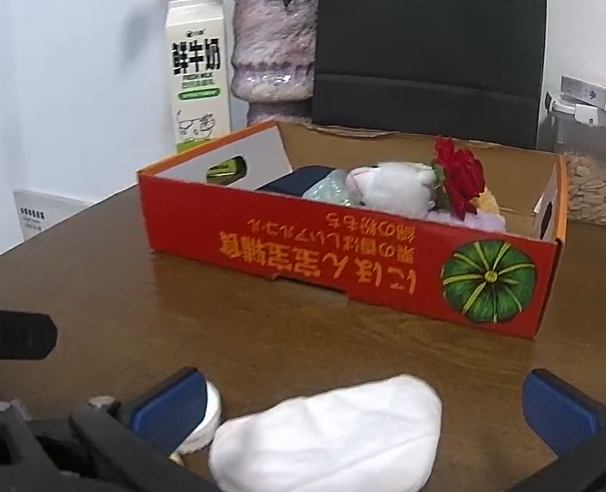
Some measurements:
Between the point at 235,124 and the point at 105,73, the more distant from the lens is the point at 105,73.
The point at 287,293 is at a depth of 34 centimetres.
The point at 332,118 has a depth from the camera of 53 centimetres.
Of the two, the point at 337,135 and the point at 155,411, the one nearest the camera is the point at 155,411.
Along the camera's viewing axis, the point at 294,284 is 35 centimetres out.
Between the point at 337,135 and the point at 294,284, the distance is 23 centimetres.
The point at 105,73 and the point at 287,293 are 70 centimetres apart.
